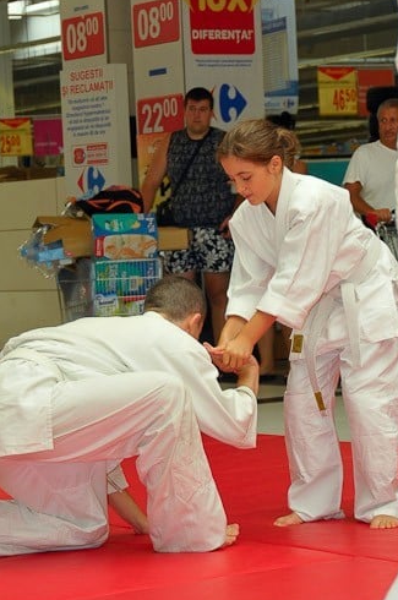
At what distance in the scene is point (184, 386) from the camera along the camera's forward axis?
3895 mm

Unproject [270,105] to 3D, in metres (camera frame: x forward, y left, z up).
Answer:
(10.81, -0.53, 1.45)

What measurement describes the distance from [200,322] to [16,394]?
0.60 metres

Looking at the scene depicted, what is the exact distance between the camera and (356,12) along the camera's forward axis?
1882cm

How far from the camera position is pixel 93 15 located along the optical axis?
9.83m

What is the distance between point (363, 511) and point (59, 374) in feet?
3.51

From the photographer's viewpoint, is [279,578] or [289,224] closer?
[279,578]

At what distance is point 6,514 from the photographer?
159 inches

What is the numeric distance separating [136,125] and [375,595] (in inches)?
262

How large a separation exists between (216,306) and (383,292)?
3926 mm

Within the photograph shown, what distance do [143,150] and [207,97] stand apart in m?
1.43

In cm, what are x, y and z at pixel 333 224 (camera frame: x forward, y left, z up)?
(431, -40, 22)

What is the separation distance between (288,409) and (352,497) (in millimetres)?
595

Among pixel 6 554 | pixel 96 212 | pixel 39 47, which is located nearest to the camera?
pixel 6 554

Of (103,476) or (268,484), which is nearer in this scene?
(103,476)

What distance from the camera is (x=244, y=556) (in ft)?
12.7

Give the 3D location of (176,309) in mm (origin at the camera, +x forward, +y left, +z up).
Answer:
(4082, 62, -26)

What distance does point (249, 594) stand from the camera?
3380mm

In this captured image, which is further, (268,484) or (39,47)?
(39,47)

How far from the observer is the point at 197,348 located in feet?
13.0

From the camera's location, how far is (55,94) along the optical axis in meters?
26.3

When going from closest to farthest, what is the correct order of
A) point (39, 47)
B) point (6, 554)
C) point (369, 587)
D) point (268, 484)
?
point (369, 587) < point (6, 554) < point (268, 484) < point (39, 47)

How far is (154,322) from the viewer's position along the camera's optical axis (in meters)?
4.01
